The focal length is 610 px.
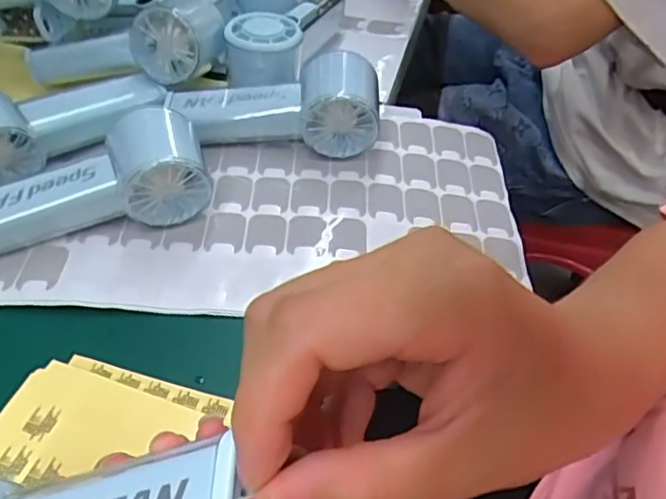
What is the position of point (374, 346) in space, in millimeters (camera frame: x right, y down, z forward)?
(9, 22, 134)

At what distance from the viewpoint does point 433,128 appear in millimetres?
469

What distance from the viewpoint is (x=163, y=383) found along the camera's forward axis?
1.051ft

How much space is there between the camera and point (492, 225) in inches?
16.63

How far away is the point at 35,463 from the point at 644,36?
1.568ft

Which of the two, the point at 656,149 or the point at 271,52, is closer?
the point at 271,52

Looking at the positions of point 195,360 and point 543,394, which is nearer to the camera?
point 543,394

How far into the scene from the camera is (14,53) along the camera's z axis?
0.522 metres

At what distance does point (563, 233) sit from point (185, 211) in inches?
22.81

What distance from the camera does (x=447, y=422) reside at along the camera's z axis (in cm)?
15.3

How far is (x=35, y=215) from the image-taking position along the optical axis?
0.360 m

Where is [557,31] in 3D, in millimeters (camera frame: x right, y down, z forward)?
(161, -157, 438)

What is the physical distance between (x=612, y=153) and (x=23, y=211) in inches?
23.59

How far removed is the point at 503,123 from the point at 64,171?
518 millimetres

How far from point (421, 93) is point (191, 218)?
52.6 centimetres

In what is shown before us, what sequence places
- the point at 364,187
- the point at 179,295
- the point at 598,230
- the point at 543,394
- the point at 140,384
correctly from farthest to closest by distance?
the point at 598,230 > the point at 364,187 > the point at 179,295 > the point at 140,384 > the point at 543,394

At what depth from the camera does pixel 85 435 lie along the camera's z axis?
0.961 ft

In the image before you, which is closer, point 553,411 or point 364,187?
point 553,411

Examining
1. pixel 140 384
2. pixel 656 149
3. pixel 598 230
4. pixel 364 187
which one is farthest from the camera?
pixel 598 230

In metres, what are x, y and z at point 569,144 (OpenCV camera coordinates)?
(0.266, -0.118, 0.684)

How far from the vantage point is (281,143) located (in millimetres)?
443

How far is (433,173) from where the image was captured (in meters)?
0.443

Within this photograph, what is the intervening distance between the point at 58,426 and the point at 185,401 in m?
0.062
